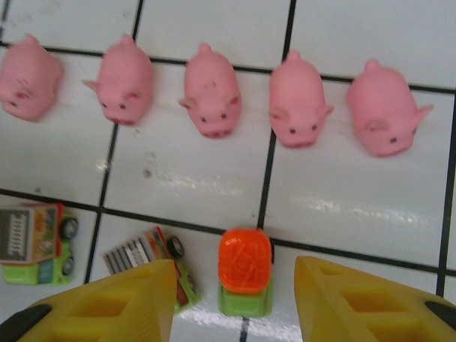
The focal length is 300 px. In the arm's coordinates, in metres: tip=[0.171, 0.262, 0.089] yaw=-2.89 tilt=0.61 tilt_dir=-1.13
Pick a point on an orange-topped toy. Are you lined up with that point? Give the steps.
Orange-topped toy: pixel (247, 251)
Going straight down, the gripper lands at: (246, 252)
Error right in the picture ~ 0.000 m
Error up in the picture ~ 0.000 m
Picture right, in the arm's axes = (cos(yaw), sin(yaw)) = (cos(-2.89), sin(-2.89)) = (-0.969, -0.249)
Picture up, in the arm's axes = (-sin(yaw), cos(yaw)) = (0.249, -0.969)
Move = error right * picture right + error up * picture up = 0.000 * (-0.969, -0.249) + 0.000 * (0.249, -0.969) = (0.000, 0.000) m
Goal = tip + move = (0.171, 0.262) + (0.000, 0.000) = (0.171, 0.262) m
Distance to move = sqrt(0.000**2 + 0.000**2) = 0.000 m
Lined up (within 0.02 m)? 0.000 < 0.02, so yes
